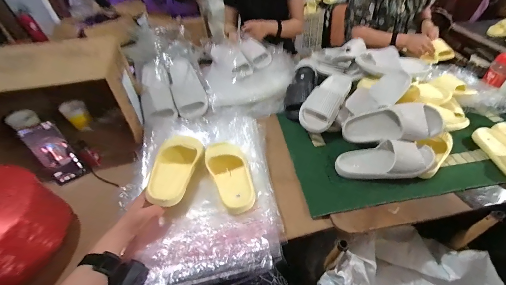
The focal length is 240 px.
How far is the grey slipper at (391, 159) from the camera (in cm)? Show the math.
Edge pixels: (335, 160), (435, 158)
Physical size across the line of sight: about 26.6 cm
Size in the image = sqrt((435 - 335)^2 + (160 - 158)^2) = 100 px
Distance = focal length * physical size / size in the image = 240 * 26.6 / 100 = 63.8 cm
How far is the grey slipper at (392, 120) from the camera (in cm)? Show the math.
Edge pixels: (342, 126), (443, 121)
Physical size across the line of sight: about 29.2 cm
Size in the image = sqrt((443 - 342)^2 + (126 - 121)^2) = 101 px
Distance = focal length * physical size / size in the image = 240 * 29.2 / 101 = 69.4 cm
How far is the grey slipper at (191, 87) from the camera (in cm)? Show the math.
Edge pixels: (176, 57), (196, 117)
Physical size across the line of sight: about 22.8 cm
Size in the image = sqrt((196 - 176)^2 + (117 - 57)^2) = 63 px
Distance = focal length * physical size / size in the image = 240 * 22.8 / 63 = 86.9 cm
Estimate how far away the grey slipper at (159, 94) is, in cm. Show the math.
Edge pixels: (153, 60), (168, 117)
Physical size across the line of sight: about 19.6 cm
Size in the image = sqrt((168 - 153)^2 + (117 - 60)^2) = 59 px
Distance = focal length * physical size / size in the image = 240 * 19.6 / 59 = 79.7 cm
